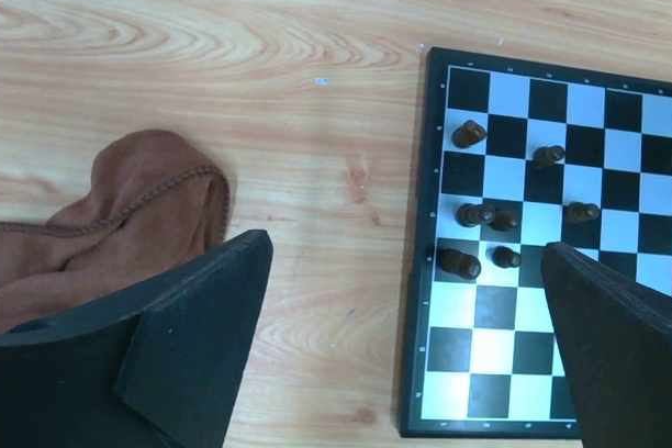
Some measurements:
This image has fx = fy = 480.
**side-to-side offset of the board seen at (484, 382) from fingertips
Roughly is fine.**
Right 2 inches.

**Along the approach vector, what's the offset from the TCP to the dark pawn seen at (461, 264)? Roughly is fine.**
3 inches.

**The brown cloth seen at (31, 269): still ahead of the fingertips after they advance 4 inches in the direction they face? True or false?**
False.

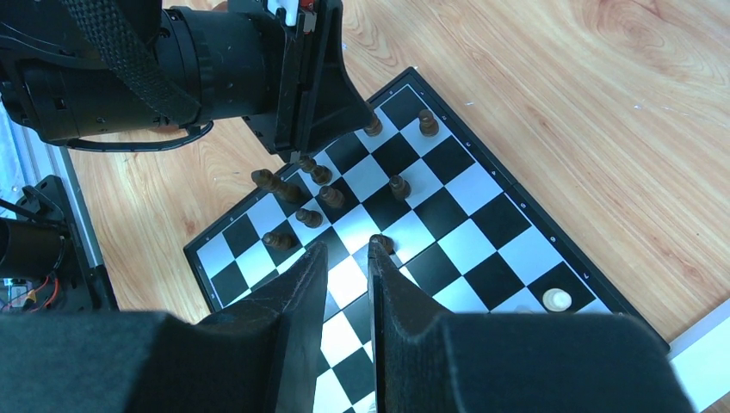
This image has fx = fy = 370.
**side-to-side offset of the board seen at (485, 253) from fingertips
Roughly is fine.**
Right 4 inches.

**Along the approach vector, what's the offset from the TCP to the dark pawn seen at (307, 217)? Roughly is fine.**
4 inches.

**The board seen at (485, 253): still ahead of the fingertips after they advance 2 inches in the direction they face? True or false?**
True.

